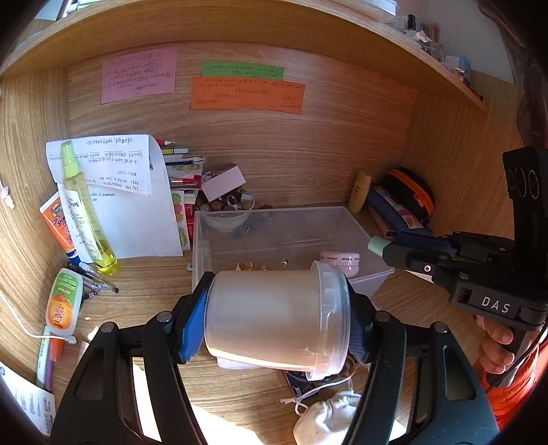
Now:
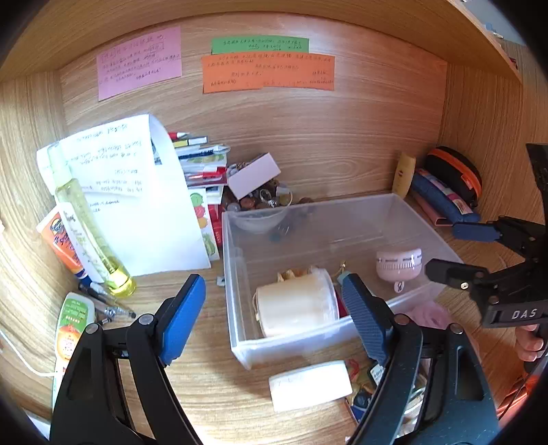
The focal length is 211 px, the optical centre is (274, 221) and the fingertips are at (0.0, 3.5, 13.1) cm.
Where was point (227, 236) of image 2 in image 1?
[198, 231]
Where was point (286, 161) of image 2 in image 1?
[253, 172]
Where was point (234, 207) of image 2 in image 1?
[205, 208]
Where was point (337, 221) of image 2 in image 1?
[290, 226]
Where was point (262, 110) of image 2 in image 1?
[237, 127]
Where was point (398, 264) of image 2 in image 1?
[338, 261]
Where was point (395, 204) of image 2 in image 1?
[342, 216]
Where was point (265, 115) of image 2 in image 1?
[239, 132]
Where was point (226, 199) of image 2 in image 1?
[199, 200]
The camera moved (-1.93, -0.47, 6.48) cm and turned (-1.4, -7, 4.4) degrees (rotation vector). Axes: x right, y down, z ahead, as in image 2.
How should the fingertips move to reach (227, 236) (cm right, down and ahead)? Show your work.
Same point in image 1: (198, 231)
Lens distortion: small
With the camera's turn undone = (198, 231) rotated by (1.4, 7, -4.4) degrees = (227, 230)
Parallax in y = 230 - 236 = -6 px, too small to triangulate
Depth ≈ 21.4 cm
Right of the camera = (x - centre x) * depth / focal length = (227 - 274) * 21.4 / 211 = -4.8 cm
Down from the camera = (y - centre y) * depth / focal length = (236 - 221) * 21.4 / 211 = 1.5 cm
From the fingertips = (right, down, depth) - fingertips = (-4.8, 1.5, 21.4) - (0.0, 3.5, 13.1) = (-4.8, -2.0, 8.3) cm
Is that point where the fingertips would close? no
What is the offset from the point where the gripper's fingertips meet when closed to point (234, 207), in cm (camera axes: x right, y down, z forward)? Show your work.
Same point in image 1: (205, 208)
Lens distortion: small
With the camera's turn undone = (205, 208) rotated by (1.4, 7, -4.4) degrees = (232, 208)
Parallax in x = 232 - 234 = -2 px, too small to triangulate
Depth ≈ 28.6 cm
Right of the camera = (x - centre x) * depth / focal length = (234 - 274) * 28.6 / 211 = -5.4 cm
Down from the camera = (y - centre y) * depth / focal length = (207 - 221) * 28.6 / 211 = -1.9 cm
From the fingertips = (right, down, depth) - fingertips = (-5.4, -1.9, 28.6) - (0.0, 3.5, 13.1) = (-5.4, -5.4, 15.5) cm
Is that point where the fingertips would close? no
